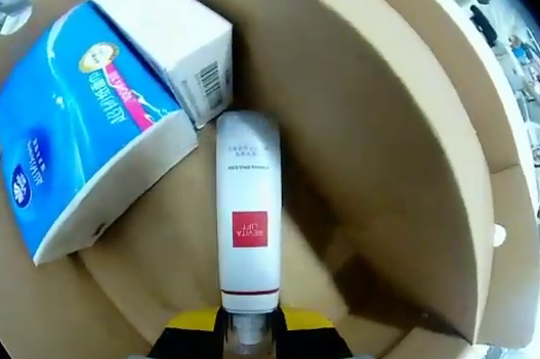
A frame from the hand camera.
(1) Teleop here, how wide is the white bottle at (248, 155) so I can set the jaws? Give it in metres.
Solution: Something like 0.03 metres.
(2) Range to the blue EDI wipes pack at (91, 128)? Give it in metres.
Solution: The depth is 0.06 metres.
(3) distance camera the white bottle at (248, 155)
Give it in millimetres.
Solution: Somewhere near 92 millimetres.
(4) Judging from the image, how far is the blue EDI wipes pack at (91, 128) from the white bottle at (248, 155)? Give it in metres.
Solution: I'd say 0.07 metres.
